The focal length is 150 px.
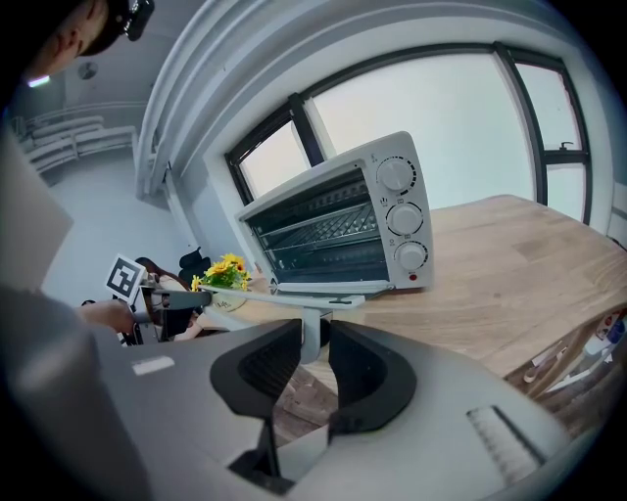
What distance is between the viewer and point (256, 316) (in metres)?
0.370

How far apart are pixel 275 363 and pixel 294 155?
4.348ft

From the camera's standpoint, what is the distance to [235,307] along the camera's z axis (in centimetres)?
43.9

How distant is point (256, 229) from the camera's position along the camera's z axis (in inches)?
15.32

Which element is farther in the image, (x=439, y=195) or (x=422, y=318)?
(x=439, y=195)

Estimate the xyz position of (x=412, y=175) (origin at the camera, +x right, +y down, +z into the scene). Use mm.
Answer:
(127, -95, 163)

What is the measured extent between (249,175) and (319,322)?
1610 millimetres

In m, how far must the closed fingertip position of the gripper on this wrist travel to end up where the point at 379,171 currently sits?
0.196

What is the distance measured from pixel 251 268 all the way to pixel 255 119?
136.1cm

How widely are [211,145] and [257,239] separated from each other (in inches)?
50.72

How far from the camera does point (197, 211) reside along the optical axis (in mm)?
1445

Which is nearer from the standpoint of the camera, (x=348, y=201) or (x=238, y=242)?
(x=348, y=201)

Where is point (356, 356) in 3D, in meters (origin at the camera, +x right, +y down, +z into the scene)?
(0.023, 0.064, 0.073)

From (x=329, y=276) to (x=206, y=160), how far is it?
5.166ft

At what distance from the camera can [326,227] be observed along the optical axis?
296 millimetres

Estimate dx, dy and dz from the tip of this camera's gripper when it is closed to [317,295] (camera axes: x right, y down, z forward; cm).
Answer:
(1.0, 6.8, 25.5)

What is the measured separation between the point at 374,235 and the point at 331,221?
0.085 metres

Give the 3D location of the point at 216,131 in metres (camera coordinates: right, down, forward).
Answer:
(-0.828, -0.954, 0.885)

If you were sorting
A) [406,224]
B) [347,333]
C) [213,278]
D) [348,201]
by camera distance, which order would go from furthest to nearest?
[213,278] > [348,201] > [406,224] > [347,333]

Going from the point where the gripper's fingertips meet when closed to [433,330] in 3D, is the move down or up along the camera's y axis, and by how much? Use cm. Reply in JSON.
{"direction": "down", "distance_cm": 7.2}

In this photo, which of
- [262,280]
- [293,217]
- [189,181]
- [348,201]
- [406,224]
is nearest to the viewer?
[406,224]

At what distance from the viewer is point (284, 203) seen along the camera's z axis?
295 mm

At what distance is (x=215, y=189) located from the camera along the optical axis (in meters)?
1.163

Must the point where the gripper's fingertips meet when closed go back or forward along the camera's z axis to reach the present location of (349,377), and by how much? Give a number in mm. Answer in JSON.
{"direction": "back", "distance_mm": 30}

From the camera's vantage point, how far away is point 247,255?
1378 mm

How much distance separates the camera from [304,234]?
33.1 centimetres
